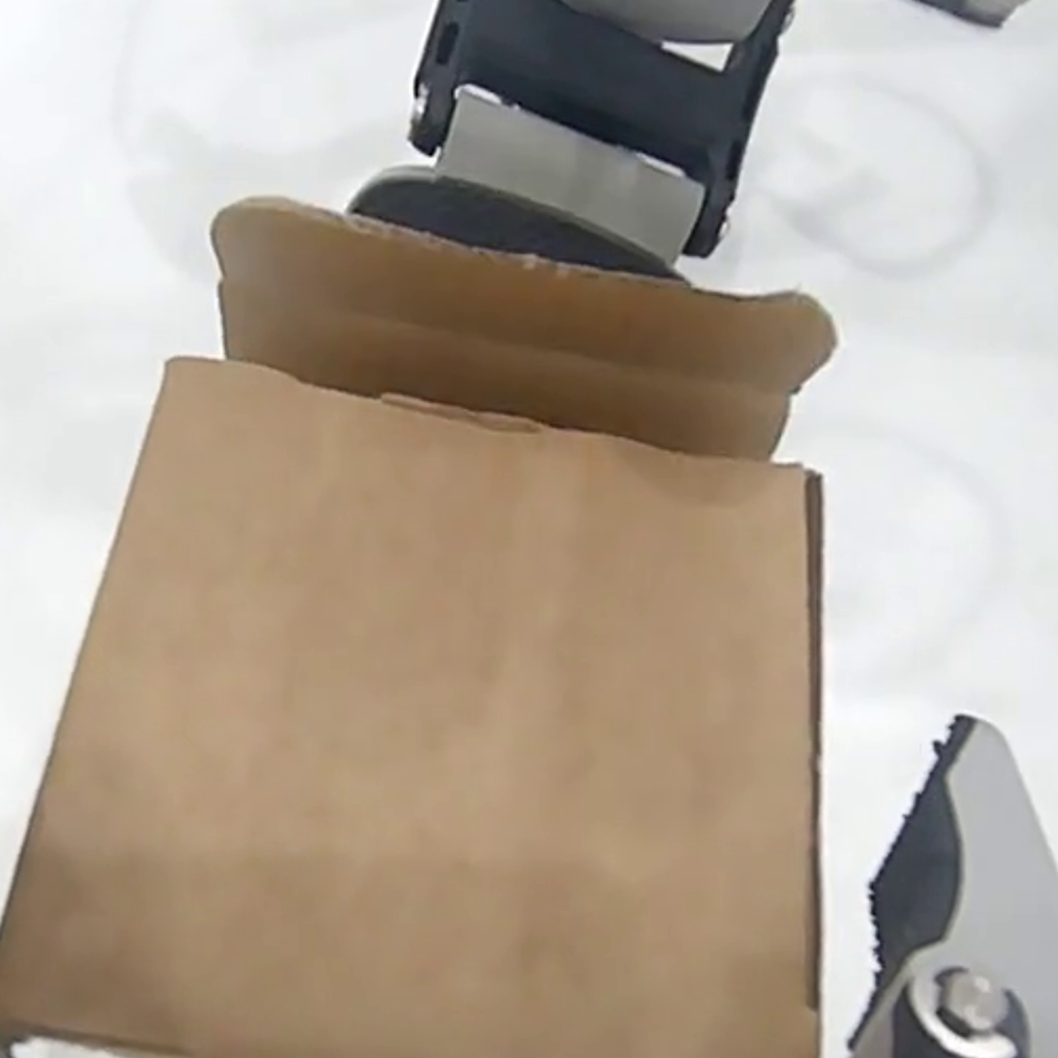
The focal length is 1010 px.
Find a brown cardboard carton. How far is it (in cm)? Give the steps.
Location: (431, 781)
Edge pixels: (94, 611), (814, 731)
Apparent span = √((814 - 94)² + (731 - 611)²) = 730 px
Physical span ≈ 8.3 cm
Distance from the camera = focal length · physical span / apparent span = 1010 · 8.3 / 730 = 11.5 cm
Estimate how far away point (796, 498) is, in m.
0.127
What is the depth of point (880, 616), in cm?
21.2
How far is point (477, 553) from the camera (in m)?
0.120
